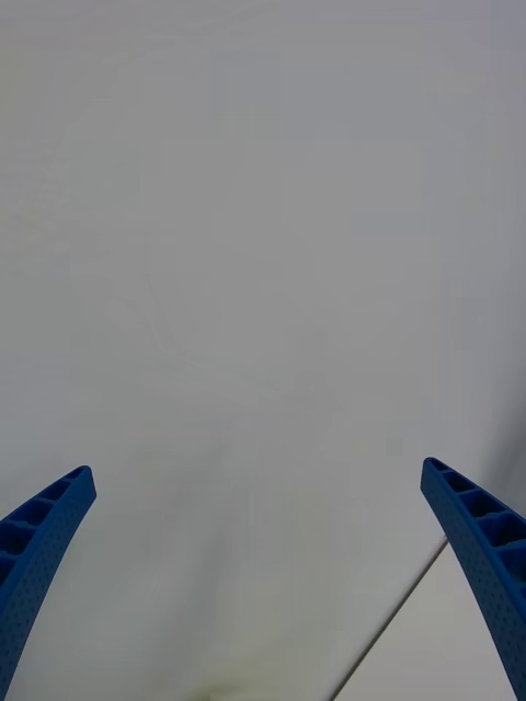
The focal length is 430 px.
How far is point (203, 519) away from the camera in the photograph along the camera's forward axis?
0.218 m

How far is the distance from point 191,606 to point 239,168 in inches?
8.79

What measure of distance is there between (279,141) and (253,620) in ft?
0.937

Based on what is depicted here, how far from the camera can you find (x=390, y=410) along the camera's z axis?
33.8cm

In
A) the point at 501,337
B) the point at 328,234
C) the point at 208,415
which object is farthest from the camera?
the point at 501,337

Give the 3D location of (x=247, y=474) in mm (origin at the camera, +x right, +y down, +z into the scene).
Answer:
(-8, 66, 234)

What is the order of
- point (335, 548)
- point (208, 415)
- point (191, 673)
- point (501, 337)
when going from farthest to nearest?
point (501, 337) > point (335, 548) > point (191, 673) > point (208, 415)

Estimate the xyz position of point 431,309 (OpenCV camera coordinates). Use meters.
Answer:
(0.133, -0.034, 0.338)

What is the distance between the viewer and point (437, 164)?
0.934 feet

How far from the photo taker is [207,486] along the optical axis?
214 mm

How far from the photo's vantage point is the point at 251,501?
0.243 m

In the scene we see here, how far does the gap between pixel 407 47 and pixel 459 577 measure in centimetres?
60.6

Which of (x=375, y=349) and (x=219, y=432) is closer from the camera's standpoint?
(x=219, y=432)

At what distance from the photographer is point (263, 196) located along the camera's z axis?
18.7cm

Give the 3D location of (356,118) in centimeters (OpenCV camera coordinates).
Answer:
(4.8, -11.8, 21.6)

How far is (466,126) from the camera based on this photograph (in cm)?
29.8

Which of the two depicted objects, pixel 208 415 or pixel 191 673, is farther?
pixel 191 673

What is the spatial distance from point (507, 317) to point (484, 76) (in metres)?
0.271

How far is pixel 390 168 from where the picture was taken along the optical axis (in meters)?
0.247

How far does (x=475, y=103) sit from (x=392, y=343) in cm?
17.7

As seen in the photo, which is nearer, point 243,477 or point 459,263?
point 243,477

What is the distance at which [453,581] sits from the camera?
22.26 inches

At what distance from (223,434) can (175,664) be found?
0.139m
